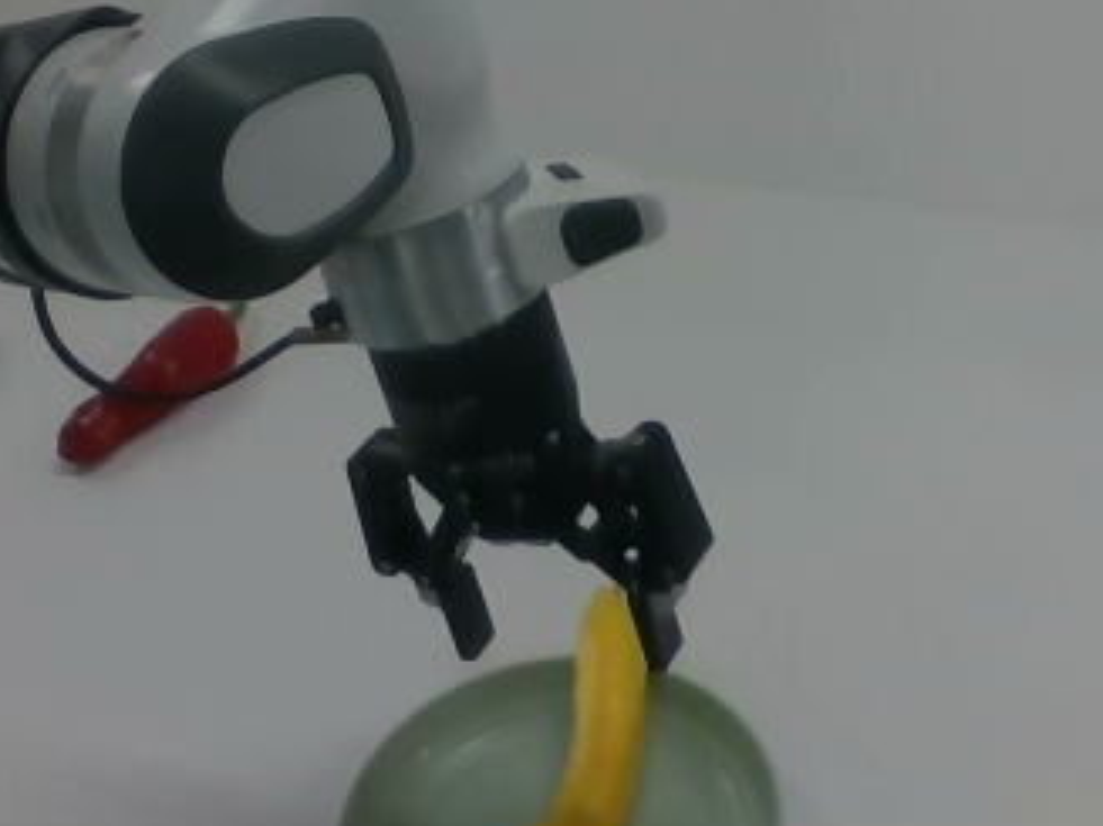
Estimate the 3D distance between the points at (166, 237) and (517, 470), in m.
0.207
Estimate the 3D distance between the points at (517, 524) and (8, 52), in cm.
27.1
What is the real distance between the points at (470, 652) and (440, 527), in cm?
7.1
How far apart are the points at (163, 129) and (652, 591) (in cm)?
28.3
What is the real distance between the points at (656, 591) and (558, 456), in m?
0.069
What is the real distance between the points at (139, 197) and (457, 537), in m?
0.241
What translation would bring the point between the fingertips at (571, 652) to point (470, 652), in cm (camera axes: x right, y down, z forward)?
-4.2, 0.3, 1.5
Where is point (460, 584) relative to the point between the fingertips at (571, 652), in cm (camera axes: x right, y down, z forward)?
-4.6, -2.6, 1.2
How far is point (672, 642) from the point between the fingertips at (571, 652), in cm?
5.6
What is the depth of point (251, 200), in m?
0.659
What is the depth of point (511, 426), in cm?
77.3
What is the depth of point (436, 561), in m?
0.847
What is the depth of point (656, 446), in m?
0.784
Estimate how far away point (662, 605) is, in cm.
80.6
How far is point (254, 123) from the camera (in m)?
0.656
